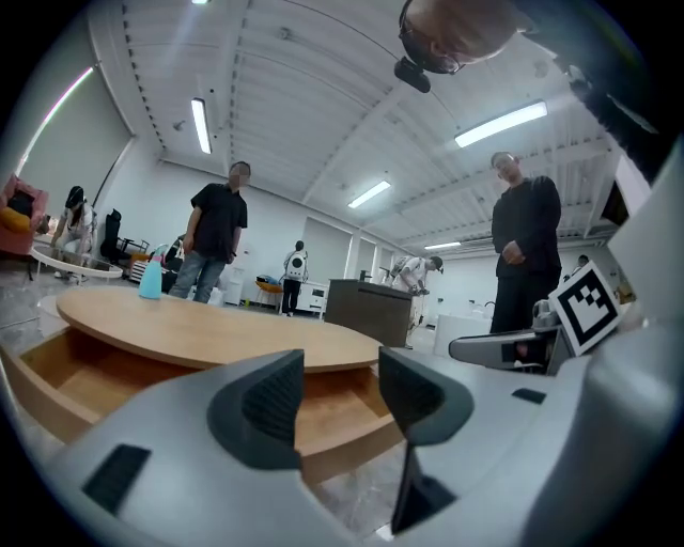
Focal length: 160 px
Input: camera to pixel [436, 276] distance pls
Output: Maybe 533.0 cm.
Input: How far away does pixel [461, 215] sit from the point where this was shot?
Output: The camera is 312.5 cm from pixel [461, 215].
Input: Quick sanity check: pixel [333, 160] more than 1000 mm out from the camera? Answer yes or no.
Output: yes
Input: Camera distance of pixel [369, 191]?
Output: Roughly 268.2 cm.
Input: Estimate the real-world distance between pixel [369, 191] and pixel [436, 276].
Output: Best guess: 423.1 cm.
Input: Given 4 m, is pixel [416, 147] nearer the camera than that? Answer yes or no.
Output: yes
